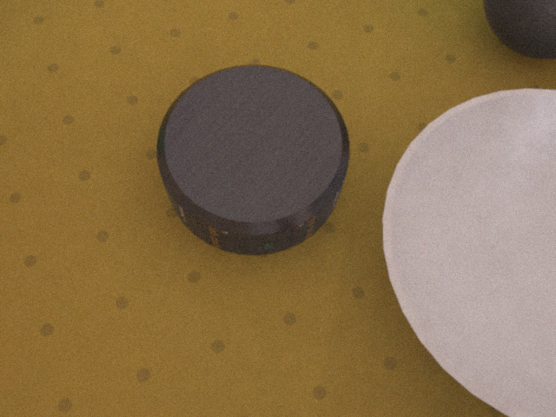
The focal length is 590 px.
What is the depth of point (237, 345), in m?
0.26
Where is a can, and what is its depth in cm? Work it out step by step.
Pixel: (253, 158)
Edges: (158, 135), (343, 182)
Span in the image = sqrt((343 - 158)**2 + (182 - 135)**2) = 191 px
True span ~ 8.3 cm
Distance from the camera = focal length * true span / span in the image = 590 * 8.3 / 191 = 25.6 cm
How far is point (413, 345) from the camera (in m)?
0.26
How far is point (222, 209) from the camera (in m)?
0.24
